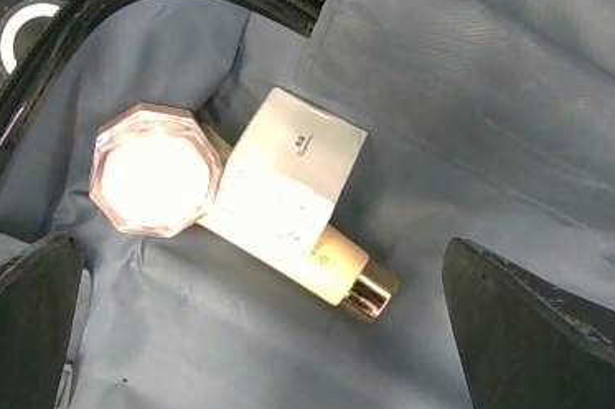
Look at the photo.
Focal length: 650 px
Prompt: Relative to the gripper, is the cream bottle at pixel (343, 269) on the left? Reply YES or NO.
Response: NO.

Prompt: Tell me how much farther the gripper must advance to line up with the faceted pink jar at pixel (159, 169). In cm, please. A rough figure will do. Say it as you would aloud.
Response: Thirteen centimetres.

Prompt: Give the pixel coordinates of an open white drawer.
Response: Not in frame.

